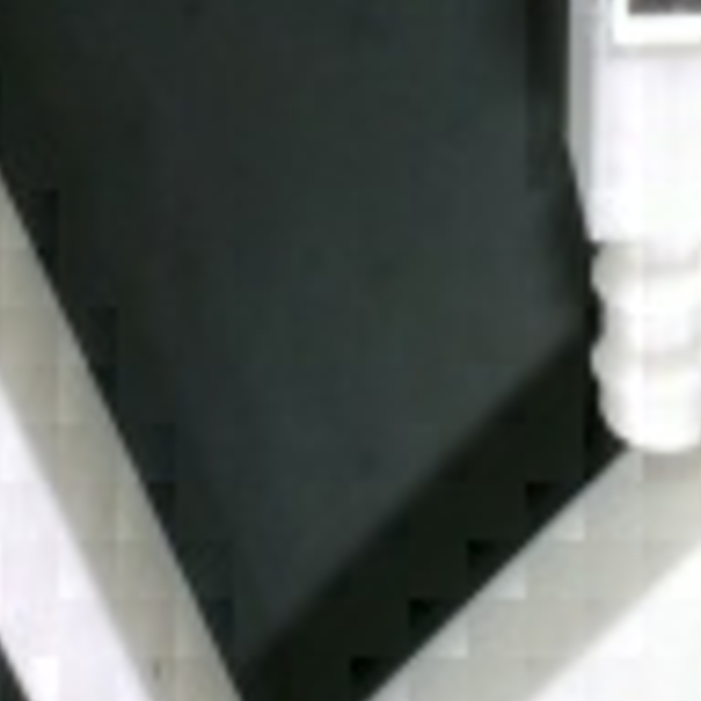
Depth to the point at (156, 675), please. In centimetres, please. A rough figure will do.
The distance from the camera to the point at (156, 675) comes out to 23 centimetres.

Compute the depth of the point at (171, 98) in camera coordinates. In centimetres, please. A rough figure will do.
The estimated depth of the point at (171, 98) from the camera is 23 centimetres.

What is the distance between the camera and the point at (500, 507) in centimetres? A rough figure will do.
The estimated depth of the point at (500, 507) from the camera is 24 centimetres.

Tell me if the point at (500, 91) is nearer to the camera than 9.5 centimetres.
no

Tell me how far into the scene the point at (573, 558) sits, measured from the camera. In centimetres, please. A rough figure will do.
From where the picture was taken, the point at (573, 558) is about 22 centimetres away.

Give me the depth of the point at (164, 529). In centimetres, please. A rough figure will do.
From the viewpoint of this photo, the point at (164, 529) is 25 centimetres away.

Along the viewing direction, how far away is the point at (62, 449) in centimetres? A rough figure will do.
The range from the camera to the point at (62, 449) is 22 centimetres.

